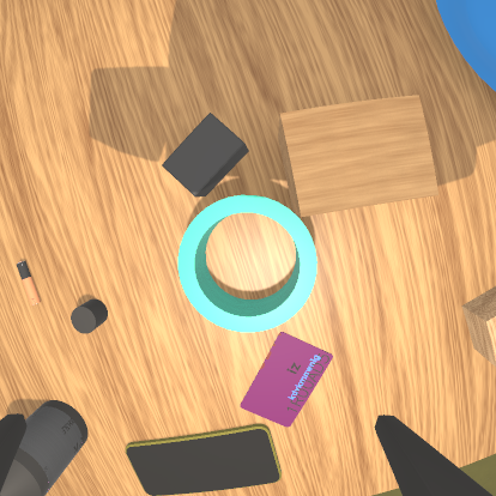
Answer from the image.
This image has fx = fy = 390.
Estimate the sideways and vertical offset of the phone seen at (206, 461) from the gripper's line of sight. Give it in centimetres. right: 0.2, then down: 24.0
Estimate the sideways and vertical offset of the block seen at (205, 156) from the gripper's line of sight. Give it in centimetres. right: 0.3, then up: 5.0
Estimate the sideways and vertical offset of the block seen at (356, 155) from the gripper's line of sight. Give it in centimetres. right: 8.9, then up: 5.7
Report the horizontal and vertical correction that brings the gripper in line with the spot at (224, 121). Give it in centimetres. right: 1.9, then up: 7.6
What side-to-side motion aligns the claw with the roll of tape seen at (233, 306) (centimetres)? right: 2.4
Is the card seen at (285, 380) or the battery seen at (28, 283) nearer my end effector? card
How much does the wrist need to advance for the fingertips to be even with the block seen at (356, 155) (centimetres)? 14.7
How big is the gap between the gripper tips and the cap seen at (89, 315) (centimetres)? 26.2
